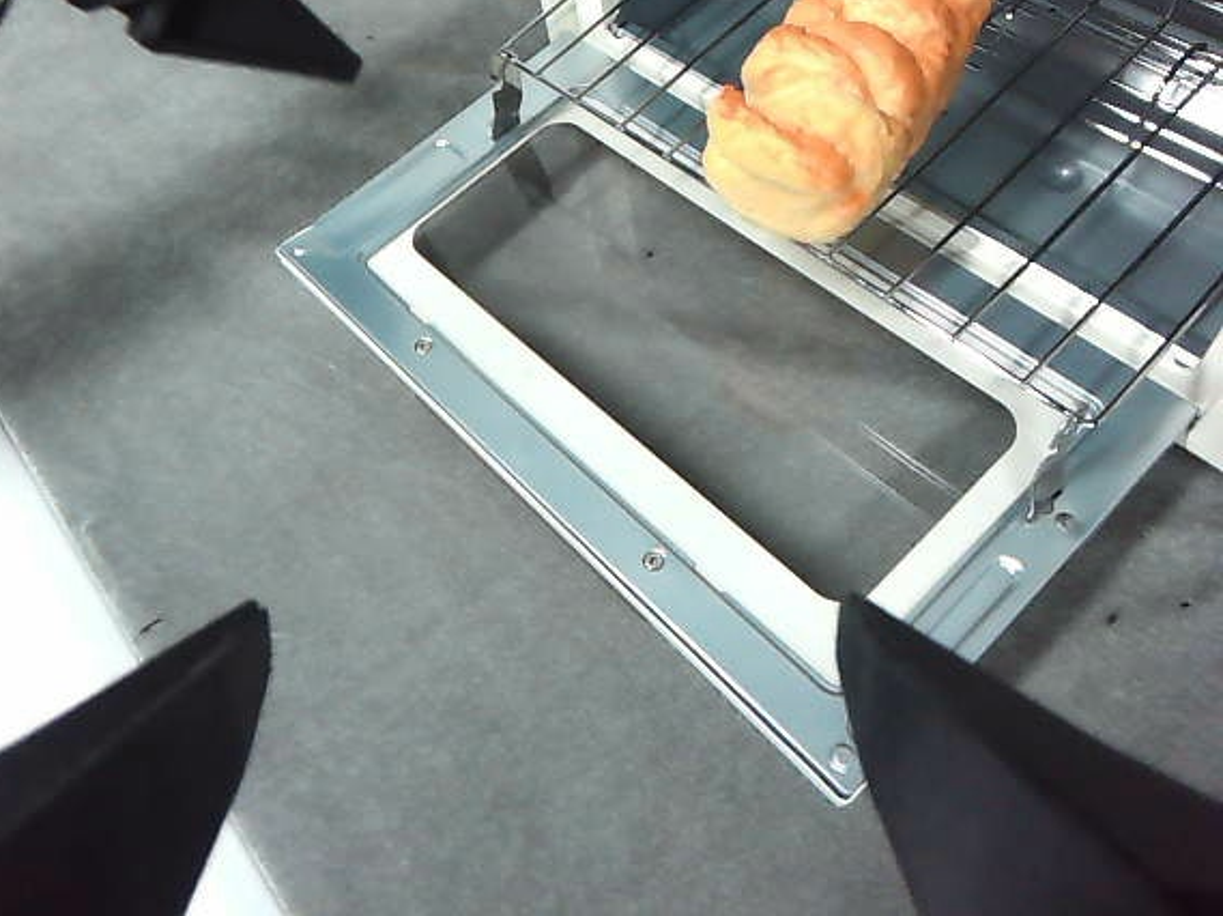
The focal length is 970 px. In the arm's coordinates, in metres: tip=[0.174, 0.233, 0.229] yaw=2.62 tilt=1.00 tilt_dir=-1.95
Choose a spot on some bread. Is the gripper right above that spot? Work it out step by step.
Bread: at (847, 82)
Spot straight below the gripper: (699, 886)
Offset right in the picture ≈ 0.069 m
Offset up in the picture ≈ 0.189 m
Picture right, in the arm's axes = (cos(yaw), sin(yaw)) = (cos(2.62), sin(2.62)) = (-0.867, 0.498)
Picture up, in the arm's axes = (-sin(yaw), cos(yaw)) = (-0.498, -0.867)
Move = offset right · picture right + offset up · picture up = 0.069 · (-0.867, 0.498) + 0.189 · (-0.498, -0.867) = (-0.154, -0.130) m
Goal = tip + move = (0.174, 0.233) + (-0.154, -0.130) = (0.020, 0.103) m
Distance to move = √((-0.154)² + (-0.130)²) = 0.202 m
Lined up (within 0.02 m)? 0.202 ≥ 0.02, so no
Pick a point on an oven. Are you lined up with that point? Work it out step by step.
Oven: at (766, 426)
Spot straight below the gripper: (699, 886)
Offset right in the picture ≈ 0.038 m
Offset up in the picture ≈ 0.151 m
Picture right, in the arm's axes = (cos(yaw), sin(yaw)) = (cos(2.62), sin(2.62)) = (-0.867, 0.498)
Picture up, in the arm's axes = (-sin(yaw), cos(yaw)) = (-0.498, -0.867)
Move = offset right · picture right + offset up · picture up = 0.038 · (-0.867, 0.498) + 0.151 · (-0.498, -0.867) = (-0.108, -0.112) m
Goal = tip + move = (0.174, 0.233) + (-0.108, -0.112) = (0.066, 0.121) m
Distance to move = √((-0.108)² + (-0.112)²) = 0.156 m
Lined up (within 0.02 m)? 0.156 ≥ 0.02, so no
